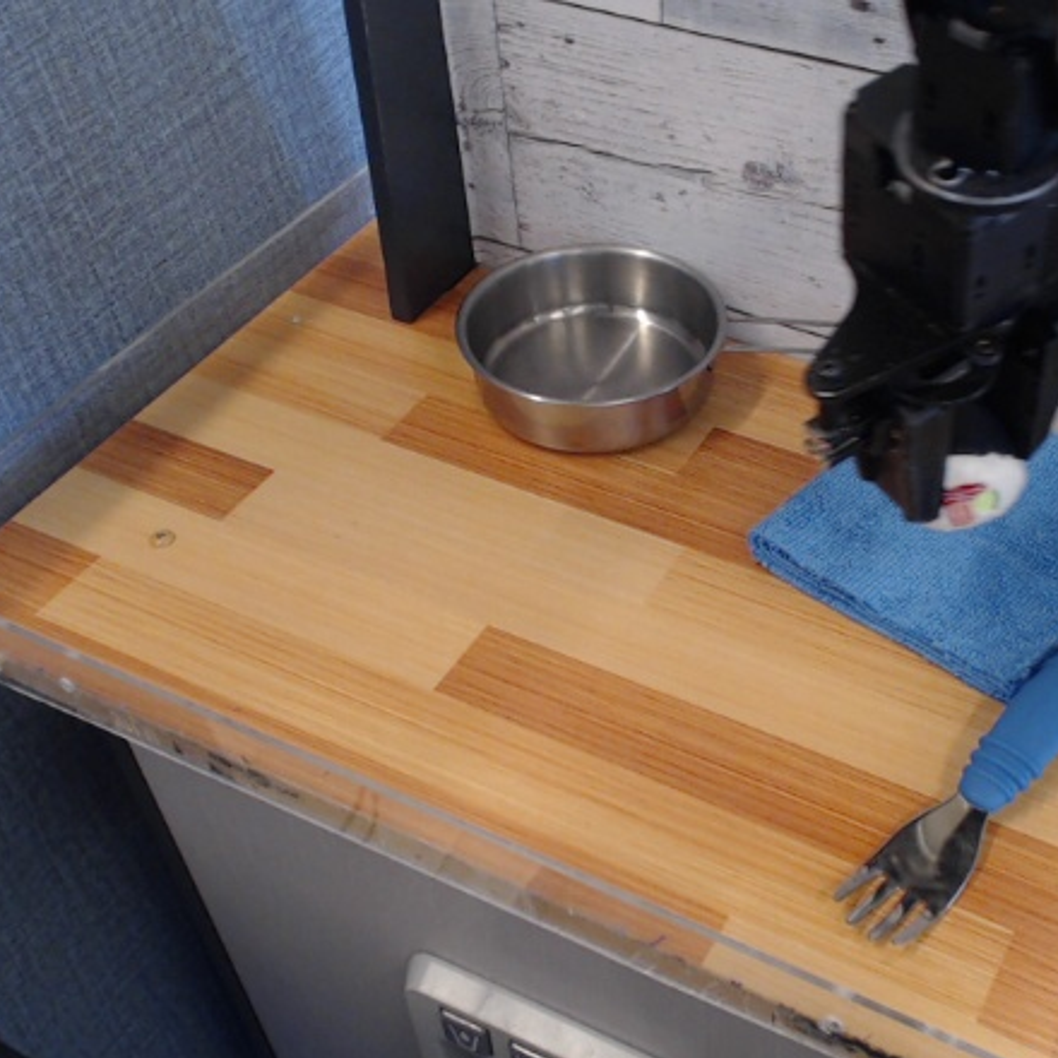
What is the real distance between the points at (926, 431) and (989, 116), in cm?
8.5
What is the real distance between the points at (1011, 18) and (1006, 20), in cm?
0.1
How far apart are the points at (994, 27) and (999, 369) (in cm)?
12.5
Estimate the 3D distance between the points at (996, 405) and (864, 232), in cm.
7.8
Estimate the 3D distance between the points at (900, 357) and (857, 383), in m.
0.013
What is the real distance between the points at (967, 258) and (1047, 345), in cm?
5.6
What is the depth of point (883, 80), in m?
0.351
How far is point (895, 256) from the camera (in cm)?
36.2
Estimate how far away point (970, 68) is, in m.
0.308
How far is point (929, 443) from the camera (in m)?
0.376
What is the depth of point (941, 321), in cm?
36.1
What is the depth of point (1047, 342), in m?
0.386
